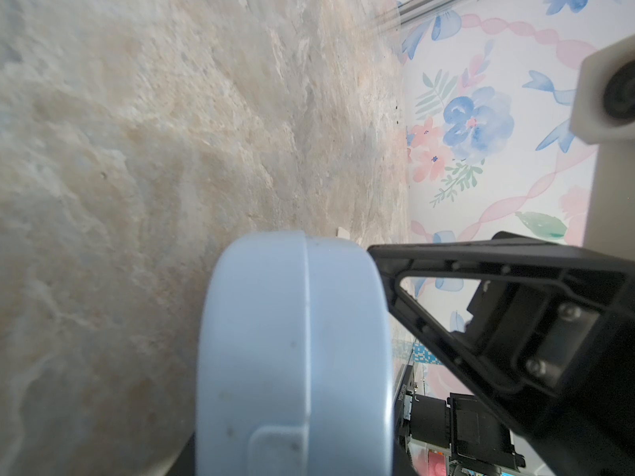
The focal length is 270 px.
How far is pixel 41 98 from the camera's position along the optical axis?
0.209ft

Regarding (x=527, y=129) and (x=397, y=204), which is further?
(x=527, y=129)

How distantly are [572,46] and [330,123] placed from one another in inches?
26.40

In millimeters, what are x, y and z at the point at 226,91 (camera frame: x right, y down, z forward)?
(-44, -66, 125)

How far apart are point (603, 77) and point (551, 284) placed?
81 mm

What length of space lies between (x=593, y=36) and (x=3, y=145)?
88.0cm

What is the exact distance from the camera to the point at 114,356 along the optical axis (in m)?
0.075

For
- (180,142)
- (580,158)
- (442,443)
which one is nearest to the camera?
(180,142)

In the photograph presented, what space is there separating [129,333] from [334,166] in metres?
0.201

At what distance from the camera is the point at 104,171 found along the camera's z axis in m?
0.076

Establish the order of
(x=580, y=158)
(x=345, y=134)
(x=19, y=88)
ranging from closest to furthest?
(x=19, y=88) < (x=345, y=134) < (x=580, y=158)

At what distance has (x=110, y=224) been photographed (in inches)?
3.00

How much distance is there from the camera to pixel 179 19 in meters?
0.103

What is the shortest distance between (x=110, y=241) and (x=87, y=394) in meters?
0.041

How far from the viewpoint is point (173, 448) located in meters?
0.090

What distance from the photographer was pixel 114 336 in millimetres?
76

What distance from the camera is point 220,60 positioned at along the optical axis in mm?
123

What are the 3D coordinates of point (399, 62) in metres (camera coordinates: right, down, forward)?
(0.178, -0.367, 0.623)

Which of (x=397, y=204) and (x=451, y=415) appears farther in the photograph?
(x=397, y=204)

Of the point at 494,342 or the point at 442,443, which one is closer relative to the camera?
the point at 494,342

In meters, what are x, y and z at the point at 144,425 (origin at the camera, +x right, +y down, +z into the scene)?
(-0.057, 0.058, 0.082)

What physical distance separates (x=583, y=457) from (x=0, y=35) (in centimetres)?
19.5

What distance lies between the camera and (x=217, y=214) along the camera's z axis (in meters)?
0.116
